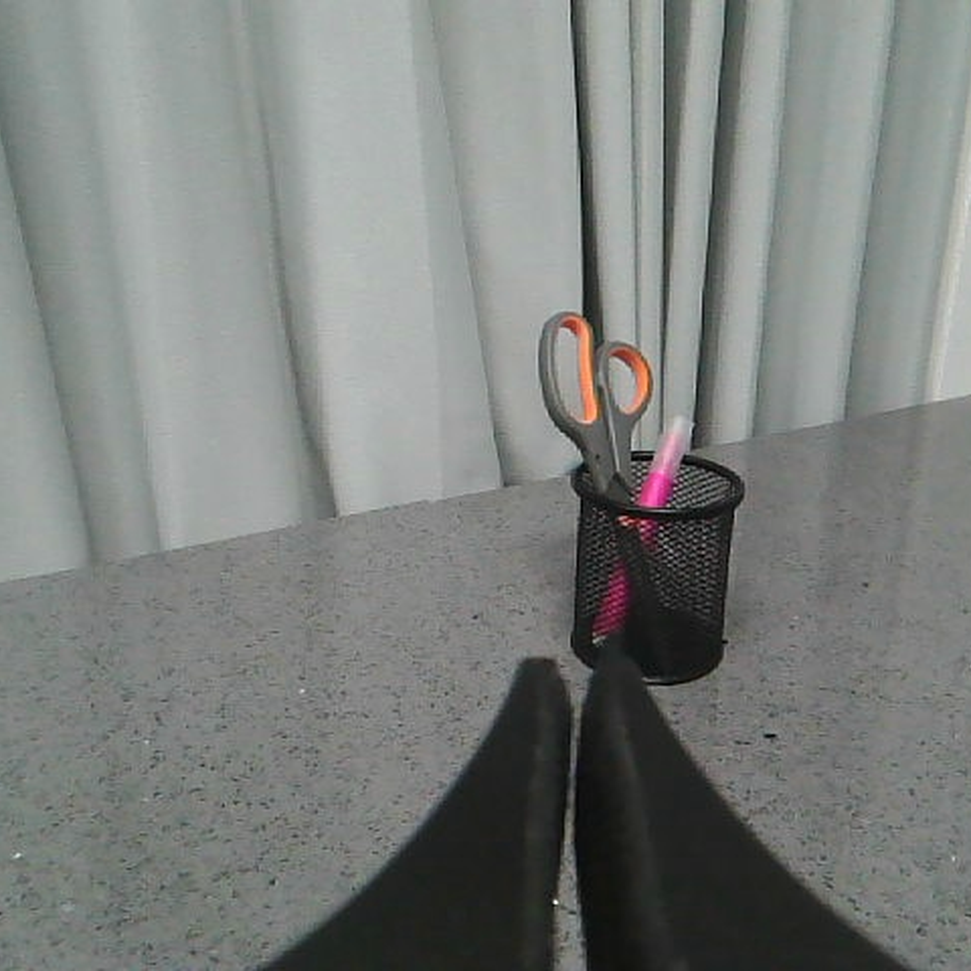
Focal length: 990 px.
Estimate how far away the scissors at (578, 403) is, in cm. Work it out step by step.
Physical span: about 5.3 cm
Edges: (544, 397), (640, 414)
Span in the image = sqrt((640 - 544)^2 + (414 - 397)^2) = 97 px
Distance from the camera = focal length * physical span / span in the image = 990 * 5.3 / 97 = 54.1 cm
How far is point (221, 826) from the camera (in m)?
0.396
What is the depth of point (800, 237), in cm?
88.2
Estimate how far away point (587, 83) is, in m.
0.725
